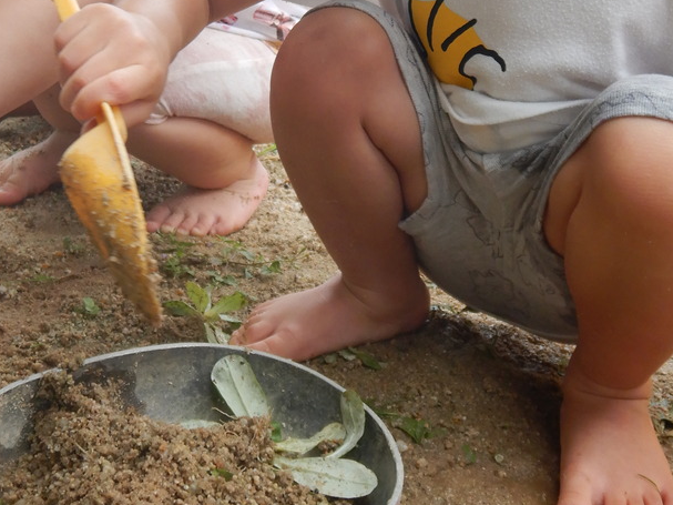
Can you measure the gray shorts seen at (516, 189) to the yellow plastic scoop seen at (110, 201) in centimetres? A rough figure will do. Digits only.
26
